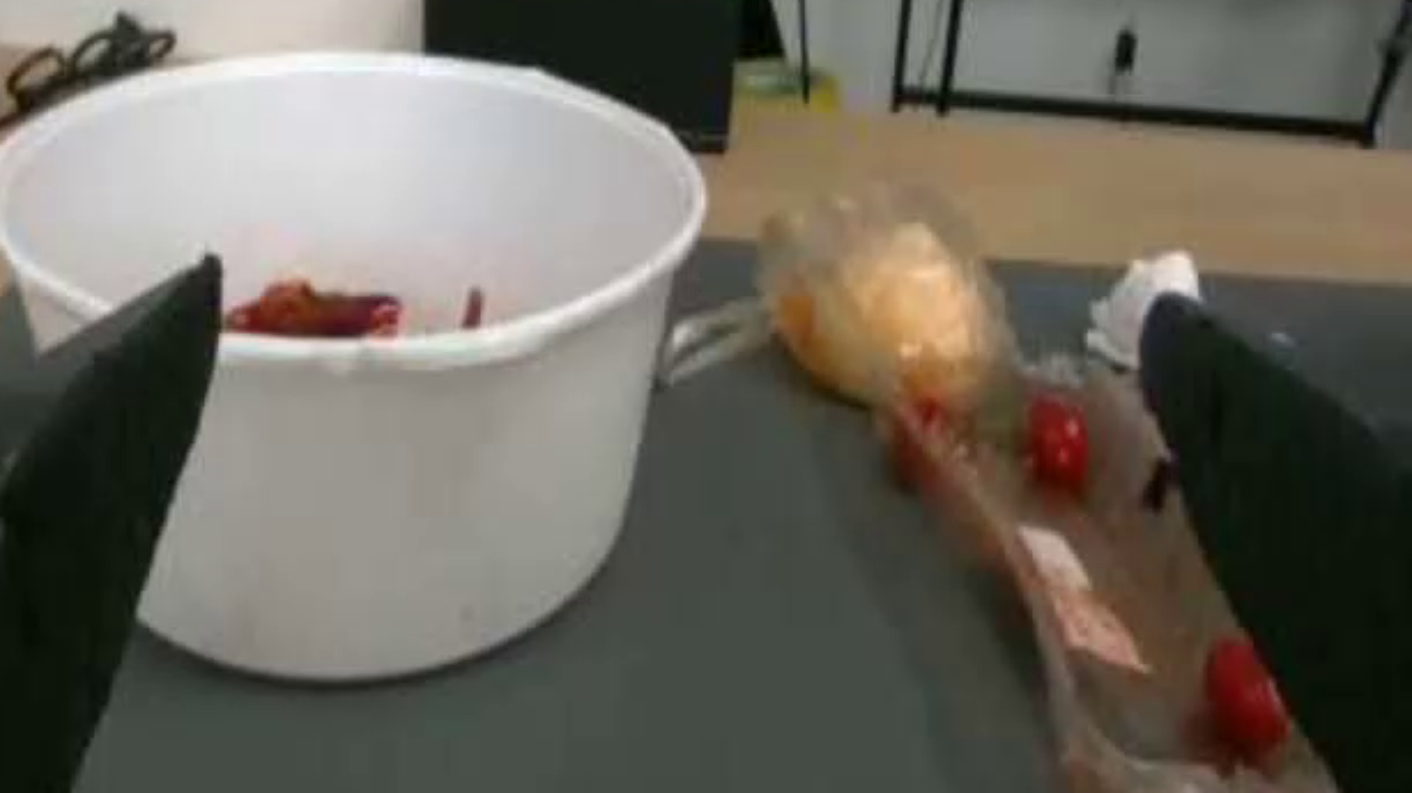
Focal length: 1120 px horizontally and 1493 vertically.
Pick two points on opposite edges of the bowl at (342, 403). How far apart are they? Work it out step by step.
Actual span ≈ 22.1 cm
Opposite edges: (342, 56), (342, 679)
Span in pixels = 679 - 56 = 623 px
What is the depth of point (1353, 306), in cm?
58.5
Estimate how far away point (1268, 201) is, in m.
0.722
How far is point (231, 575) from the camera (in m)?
0.293
